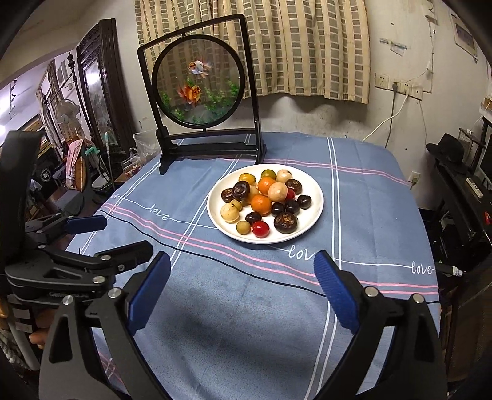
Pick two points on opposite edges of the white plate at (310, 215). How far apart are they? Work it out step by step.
Physical size ≈ 25.3 cm
Edges: (207, 203), (323, 203)
Size in pixels = 323 − 207 = 116 px
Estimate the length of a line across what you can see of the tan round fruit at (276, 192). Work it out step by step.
Physical size ≈ 4.2 cm
Edges: (275, 202), (279, 182)
Size in pixels = √((279 − 275)² + (202 − 182)²) = 20 px
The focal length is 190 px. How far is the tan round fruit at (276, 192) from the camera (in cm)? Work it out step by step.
Distance = focal length × physical size ÷ size in pixels = 190 × 4.2 ÷ 20 = 39.9 cm
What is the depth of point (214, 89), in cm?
46.2
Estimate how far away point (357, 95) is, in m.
0.721
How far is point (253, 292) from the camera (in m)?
0.285
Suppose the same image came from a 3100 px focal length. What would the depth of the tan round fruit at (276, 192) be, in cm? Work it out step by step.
Distance = focal length × physical size ÷ size in pixels = 3100 × 4.2 ÷ 20 = 651.0 cm
